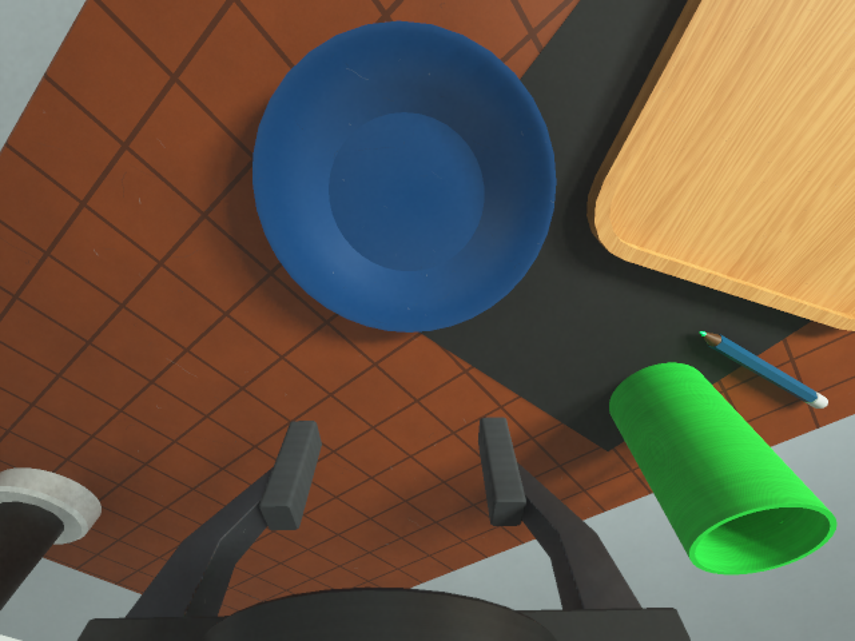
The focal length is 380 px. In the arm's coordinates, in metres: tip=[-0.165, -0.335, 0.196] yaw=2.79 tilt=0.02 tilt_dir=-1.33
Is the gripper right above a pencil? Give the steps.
Pencil: at (764, 370)
Where the gripper would land: (411, 277)
Error right in the image ≈ 0.240 m
Error up in the image ≈ -0.074 m
Image right, in the arm's axes = (cos(yaw), sin(yaw)) = (cos(2.79), sin(2.79)) = (-0.939, 0.344)
Image up, in the arm's axes = (-sin(yaw), cos(yaw)) = (-0.344, -0.939)
Move = error right × image right + error up × image up = 0.240 × (-0.939, 0.344) + (-0.074) × (-0.344, -0.939) = (-0.200, 0.152) m
Target = tip + move = (-0.165, -0.335) + (-0.200, 0.152) = (-0.365, -0.183) m
Length of the move = √((-0.200)² + 0.152²) = 0.251 m
Lined up (within 0.02 m)? 0.251 ≥ 0.02, so no
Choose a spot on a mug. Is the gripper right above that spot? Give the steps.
Mug: at (716, 474)
Where the gripper would land: (411, 277)
Error right in the image ≈ 0.162 m
Error up in the image ≈ -0.080 m
Image right, in the arm's axes = (cos(yaw), sin(yaw)) = (cos(2.79), sin(2.79)) = (-0.939, 0.344)
Image up, in the arm's axes = (-sin(yaw), cos(yaw)) = (-0.344, -0.939)
Move = error right × image right + error up × image up = 0.162 × (-0.939, 0.344) + (-0.080) × (-0.344, -0.939) = (-0.125, 0.131) m
Target = tip + move = (-0.165, -0.335) + (-0.125, 0.131) = (-0.290, -0.204) m
Length of the move = √((-0.125)² + 0.131²) = 0.181 m
Lined up (within 0.02 m)? 0.181 ≥ 0.02, so no
